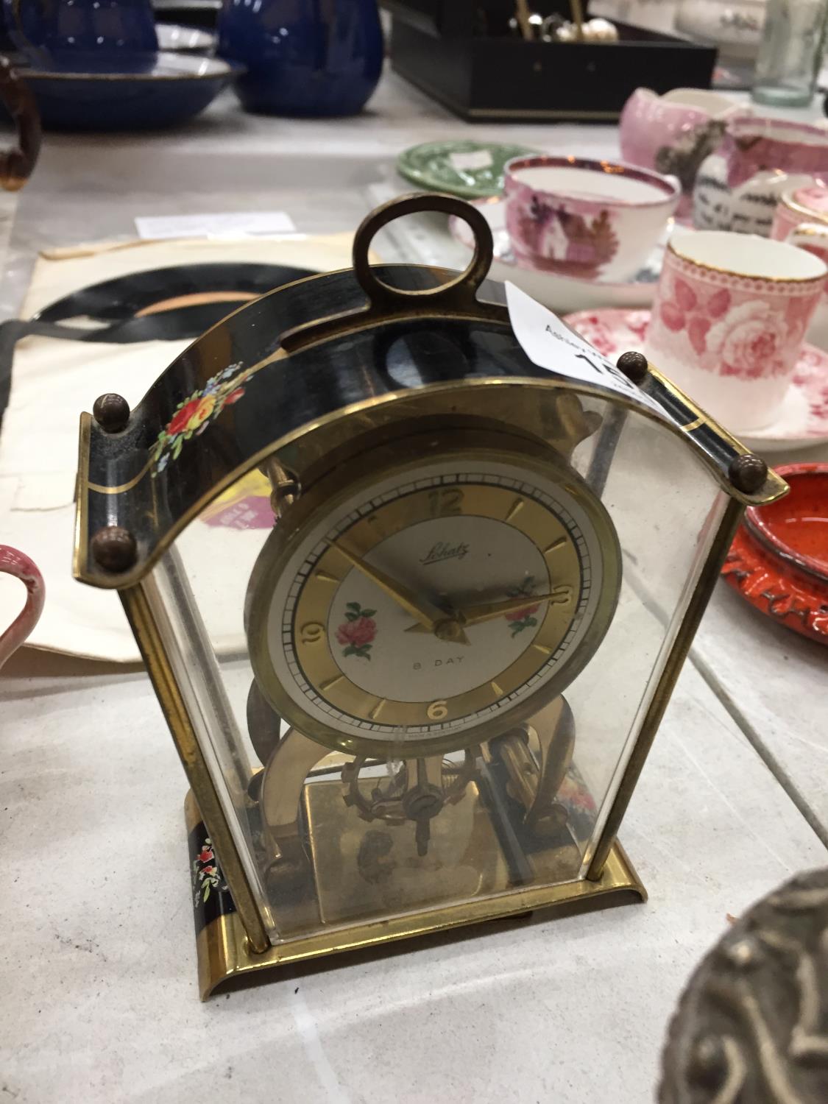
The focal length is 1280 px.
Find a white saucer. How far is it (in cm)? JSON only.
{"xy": [552, 282], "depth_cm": 62.6}
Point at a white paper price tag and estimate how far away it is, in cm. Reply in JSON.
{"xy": [216, 224], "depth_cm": 76.2}
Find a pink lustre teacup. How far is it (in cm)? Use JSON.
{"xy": [586, 214], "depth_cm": 62.0}
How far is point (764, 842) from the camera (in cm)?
43.9
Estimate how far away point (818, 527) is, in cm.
51.6
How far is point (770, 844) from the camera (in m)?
0.438
